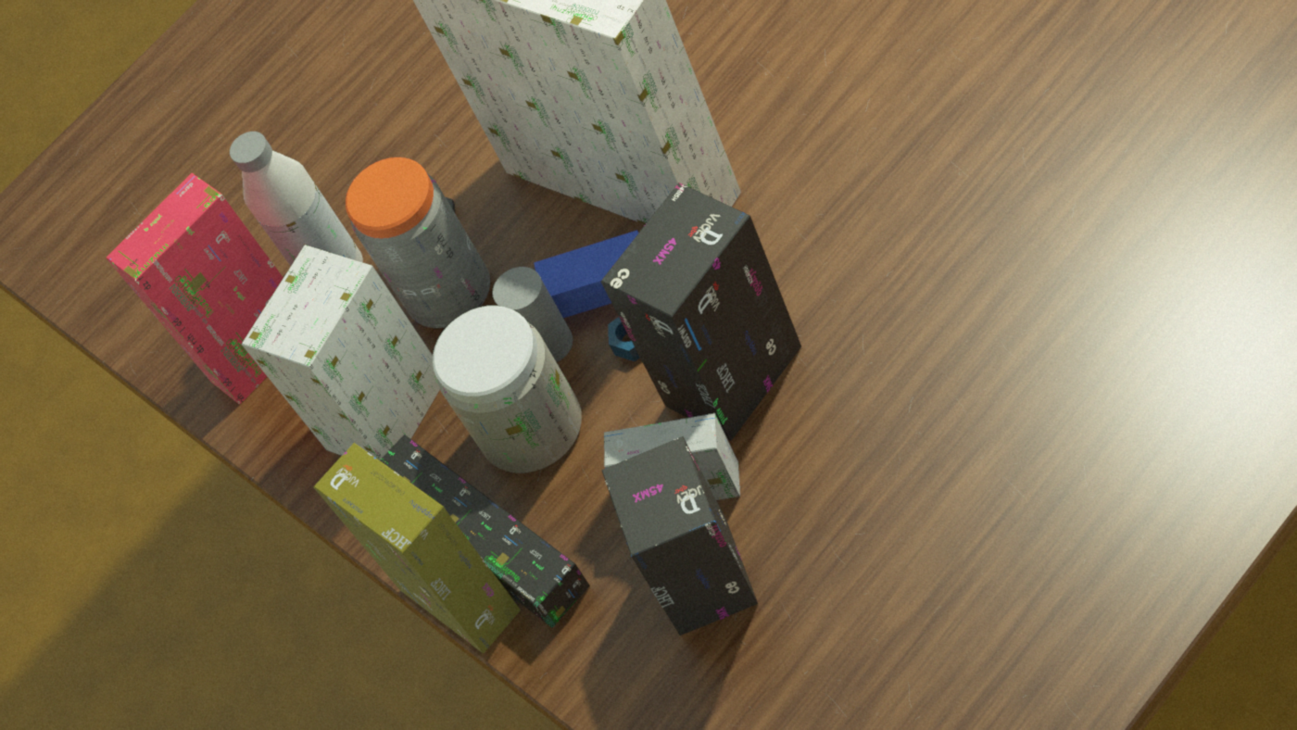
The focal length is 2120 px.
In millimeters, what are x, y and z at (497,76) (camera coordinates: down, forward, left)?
(-222, 1631, 116)

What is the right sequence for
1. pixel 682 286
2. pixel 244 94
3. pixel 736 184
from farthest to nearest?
pixel 244 94 → pixel 736 184 → pixel 682 286

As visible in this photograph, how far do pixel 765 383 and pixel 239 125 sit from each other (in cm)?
59.3

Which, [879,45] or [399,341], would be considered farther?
[879,45]

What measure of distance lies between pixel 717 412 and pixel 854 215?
8.68 inches

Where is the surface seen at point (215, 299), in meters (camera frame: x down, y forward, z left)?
(-0.051, 1.649, 0.337)

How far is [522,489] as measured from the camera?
5.294ft

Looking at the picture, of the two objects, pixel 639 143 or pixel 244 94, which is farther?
pixel 244 94

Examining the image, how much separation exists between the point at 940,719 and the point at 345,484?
43.5 centimetres

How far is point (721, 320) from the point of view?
1498 millimetres

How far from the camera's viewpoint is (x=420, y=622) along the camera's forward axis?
2.612 metres

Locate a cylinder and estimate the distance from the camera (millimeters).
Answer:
[535, 308], 1608 millimeters

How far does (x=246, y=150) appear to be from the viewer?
1638 mm

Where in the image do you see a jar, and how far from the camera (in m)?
(417, 242), 1.615 m

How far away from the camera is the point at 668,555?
4.658ft

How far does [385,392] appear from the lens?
1616mm

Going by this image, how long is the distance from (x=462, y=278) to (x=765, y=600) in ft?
1.210

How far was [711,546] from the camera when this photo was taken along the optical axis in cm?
142.7

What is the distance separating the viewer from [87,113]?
6.417ft
